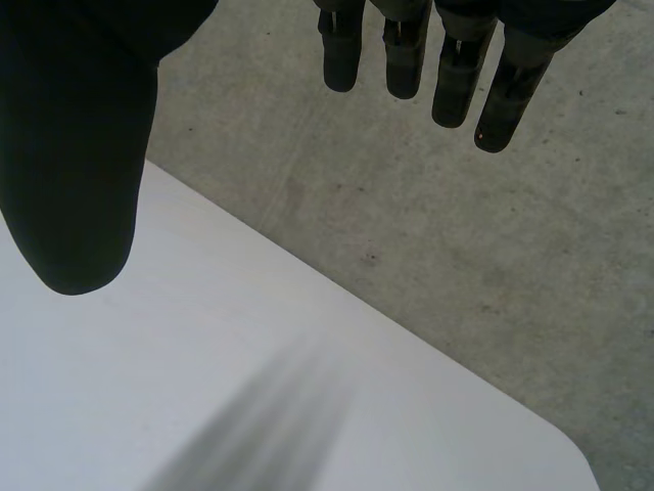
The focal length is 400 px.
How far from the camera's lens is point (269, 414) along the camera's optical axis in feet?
1.239

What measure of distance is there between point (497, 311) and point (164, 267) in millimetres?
507

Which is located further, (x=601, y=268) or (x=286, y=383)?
(x=601, y=268)

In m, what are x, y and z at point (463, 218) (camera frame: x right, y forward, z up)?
(0.222, 0.638, 0.038)

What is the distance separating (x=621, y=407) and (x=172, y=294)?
26.59 inches

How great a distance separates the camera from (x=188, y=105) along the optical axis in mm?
758

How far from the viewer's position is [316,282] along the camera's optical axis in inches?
27.07

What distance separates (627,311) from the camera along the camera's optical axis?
1.914 ft

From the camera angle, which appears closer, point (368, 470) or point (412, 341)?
point (368, 470)

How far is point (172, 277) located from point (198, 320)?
81 mm

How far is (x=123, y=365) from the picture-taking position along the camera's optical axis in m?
0.350

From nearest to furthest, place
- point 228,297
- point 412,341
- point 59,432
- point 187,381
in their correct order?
point 59,432 < point 187,381 < point 228,297 < point 412,341

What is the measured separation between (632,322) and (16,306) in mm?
761

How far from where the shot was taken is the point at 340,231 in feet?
2.324

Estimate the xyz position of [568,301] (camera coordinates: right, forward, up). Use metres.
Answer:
(0.373, 0.608, -0.090)

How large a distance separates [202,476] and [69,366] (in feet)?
0.462

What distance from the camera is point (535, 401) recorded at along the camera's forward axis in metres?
0.650

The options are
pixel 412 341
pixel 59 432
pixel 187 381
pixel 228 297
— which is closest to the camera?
pixel 59 432

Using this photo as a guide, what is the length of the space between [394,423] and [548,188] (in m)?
0.403

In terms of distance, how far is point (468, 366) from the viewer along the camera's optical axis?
676 mm

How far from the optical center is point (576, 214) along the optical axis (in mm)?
584

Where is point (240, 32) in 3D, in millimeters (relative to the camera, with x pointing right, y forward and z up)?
(-144, 699, 366)

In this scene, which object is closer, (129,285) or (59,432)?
(59,432)
